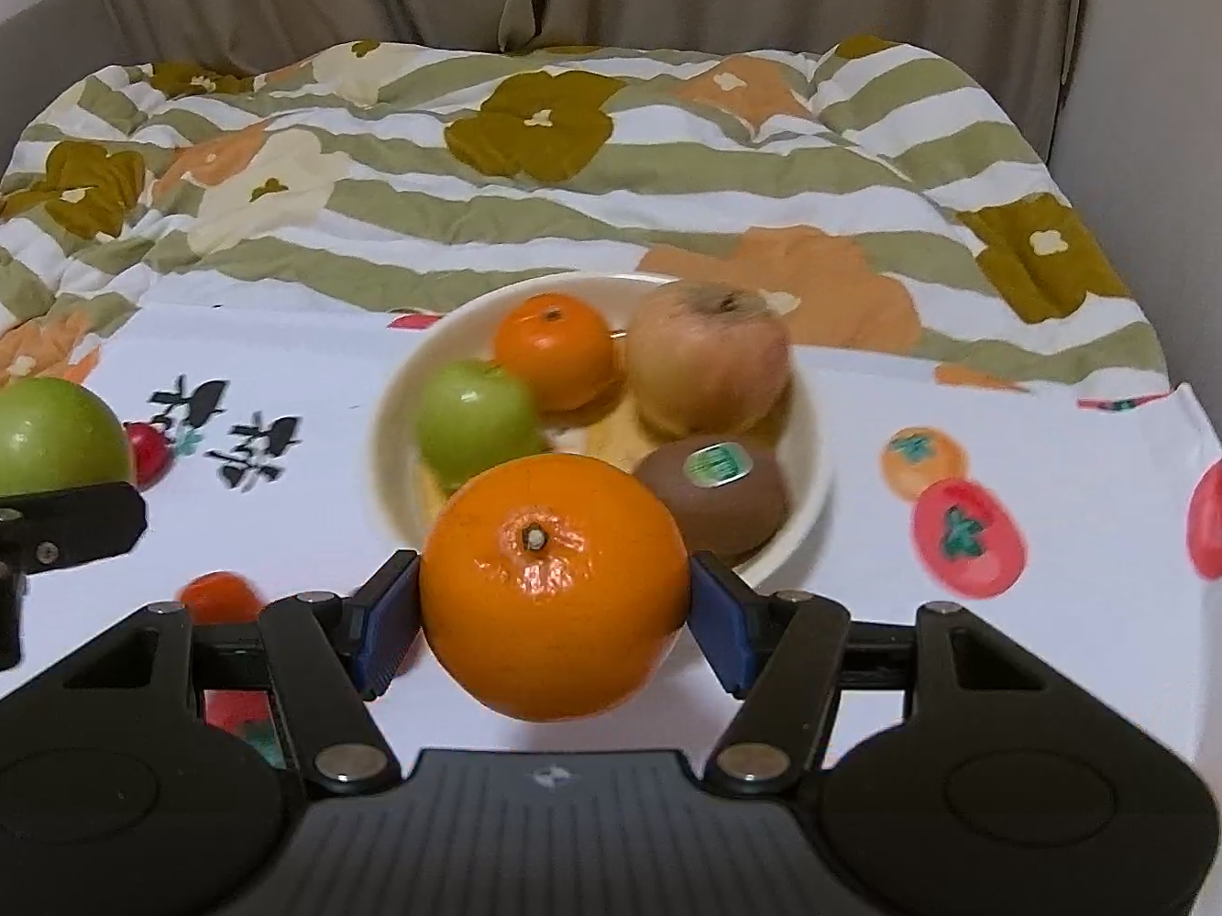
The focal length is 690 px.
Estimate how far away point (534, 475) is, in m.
0.131
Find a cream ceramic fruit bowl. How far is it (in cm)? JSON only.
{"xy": [465, 336], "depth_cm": 33.9}
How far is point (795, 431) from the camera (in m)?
0.286
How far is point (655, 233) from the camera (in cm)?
73.5
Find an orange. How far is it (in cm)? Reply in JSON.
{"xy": [551, 580], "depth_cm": 11.5}
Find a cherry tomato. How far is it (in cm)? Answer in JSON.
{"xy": [969, 543], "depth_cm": 25.7}
